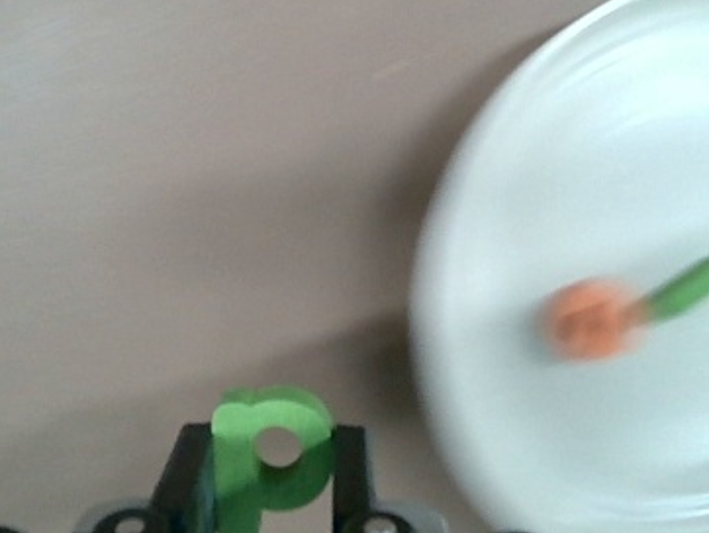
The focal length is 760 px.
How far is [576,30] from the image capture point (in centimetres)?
21.5

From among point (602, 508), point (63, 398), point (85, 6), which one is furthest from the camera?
point (602, 508)

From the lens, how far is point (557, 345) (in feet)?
0.82

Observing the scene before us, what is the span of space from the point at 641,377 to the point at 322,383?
106 mm

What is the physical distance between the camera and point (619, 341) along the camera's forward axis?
0.25m

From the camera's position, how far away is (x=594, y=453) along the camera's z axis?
0.852 feet

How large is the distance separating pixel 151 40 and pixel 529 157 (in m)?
0.12

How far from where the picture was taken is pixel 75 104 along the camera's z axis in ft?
0.73

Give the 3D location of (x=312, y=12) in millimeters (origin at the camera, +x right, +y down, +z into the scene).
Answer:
(-13, -78, 227)

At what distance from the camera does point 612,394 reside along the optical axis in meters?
0.26

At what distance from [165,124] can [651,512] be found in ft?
0.67

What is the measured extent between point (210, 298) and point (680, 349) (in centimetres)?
15.6

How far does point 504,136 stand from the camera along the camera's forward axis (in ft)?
0.74

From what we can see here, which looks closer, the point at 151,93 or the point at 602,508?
the point at 151,93

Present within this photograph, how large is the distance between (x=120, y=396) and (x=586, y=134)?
0.17 meters

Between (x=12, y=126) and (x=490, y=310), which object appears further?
(x=490, y=310)

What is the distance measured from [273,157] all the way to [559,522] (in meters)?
0.15

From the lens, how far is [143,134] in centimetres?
22.6

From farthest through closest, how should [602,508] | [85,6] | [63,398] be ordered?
[602,508], [63,398], [85,6]

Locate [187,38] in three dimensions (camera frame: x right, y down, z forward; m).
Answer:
(-0.051, -0.069, 0.223)

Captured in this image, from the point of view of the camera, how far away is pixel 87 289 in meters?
0.23

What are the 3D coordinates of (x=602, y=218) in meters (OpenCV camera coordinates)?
(0.080, -0.016, 0.246)
